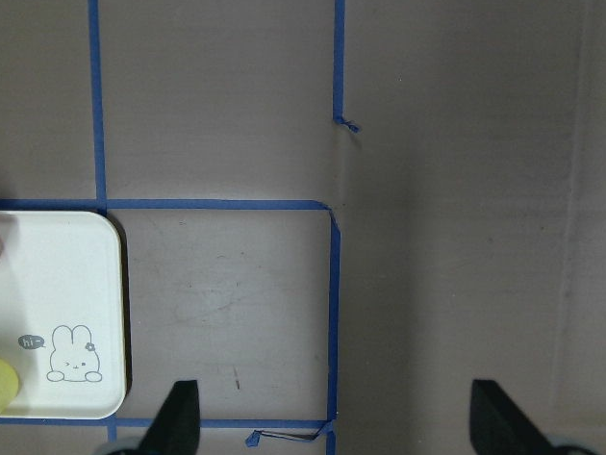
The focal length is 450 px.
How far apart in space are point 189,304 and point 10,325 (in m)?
0.194

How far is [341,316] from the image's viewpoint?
0.472 metres

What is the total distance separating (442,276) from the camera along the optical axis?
46.6 centimetres

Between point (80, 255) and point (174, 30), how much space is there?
0.248 metres

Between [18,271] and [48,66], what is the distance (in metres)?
0.212

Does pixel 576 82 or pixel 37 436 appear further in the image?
pixel 37 436

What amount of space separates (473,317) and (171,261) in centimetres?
32.4

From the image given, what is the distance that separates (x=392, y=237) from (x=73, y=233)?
1.084 ft

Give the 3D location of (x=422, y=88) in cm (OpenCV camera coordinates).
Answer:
(11.9, -13.9, 44.3)

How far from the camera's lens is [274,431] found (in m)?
0.488

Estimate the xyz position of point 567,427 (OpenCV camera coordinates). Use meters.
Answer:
(0.291, 0.220, 0.487)

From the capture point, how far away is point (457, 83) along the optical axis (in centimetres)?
44.3

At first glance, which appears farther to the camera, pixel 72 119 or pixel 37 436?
pixel 37 436

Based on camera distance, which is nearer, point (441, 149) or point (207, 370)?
point (441, 149)

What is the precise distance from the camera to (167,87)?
0.445m

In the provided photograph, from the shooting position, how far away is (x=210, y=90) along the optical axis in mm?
445

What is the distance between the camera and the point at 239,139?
0.450m

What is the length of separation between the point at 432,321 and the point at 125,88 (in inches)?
15.55

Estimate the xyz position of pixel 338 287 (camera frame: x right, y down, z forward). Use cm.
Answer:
(3.7, 6.3, 46.8)

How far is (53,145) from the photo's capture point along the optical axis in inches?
17.81

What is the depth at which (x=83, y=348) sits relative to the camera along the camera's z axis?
47.7 cm
